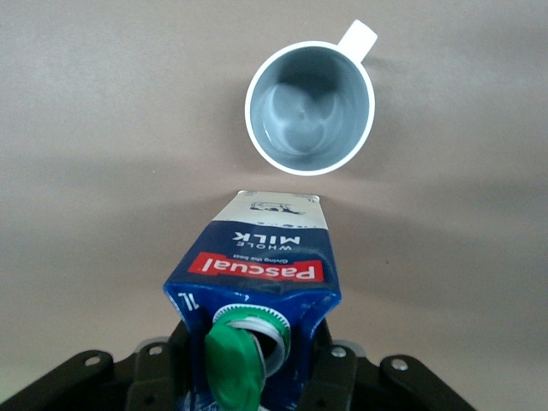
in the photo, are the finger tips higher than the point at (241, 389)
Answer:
Yes.
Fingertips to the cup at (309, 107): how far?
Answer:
Measured at the fingertips, my distance to the cup at (309, 107) is 208 millimetres.
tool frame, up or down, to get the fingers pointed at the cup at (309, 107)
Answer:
For pointing at the cup at (309, 107), the required vertical shift in the gripper's own frame is up.
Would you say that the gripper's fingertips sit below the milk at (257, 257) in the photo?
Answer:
Yes.
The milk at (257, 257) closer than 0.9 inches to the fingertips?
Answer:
no
